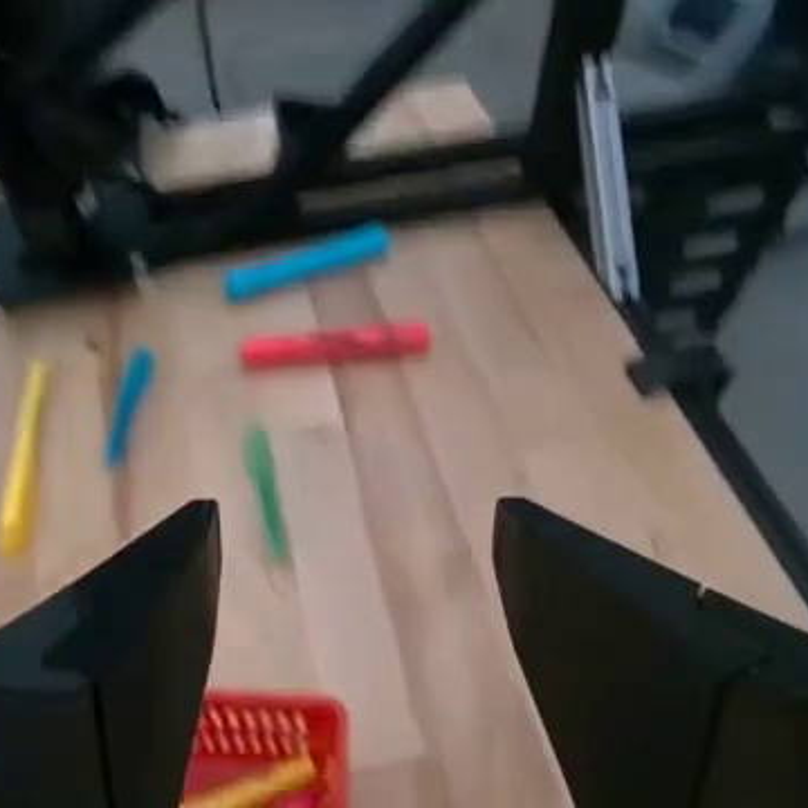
### Were the photo printed and hung upside down on a wall, which of the green marker at pixel [259, 445] or the blue marker at pixel [364, 243] would be seen nearer the ceiling?
the green marker

### Which edge of the photo, right or left, is the red basket at pixel [259, 728] nearer to?
left

### Was the camera aimed too far right to have the green marker at pixel [259, 445] centred?
yes

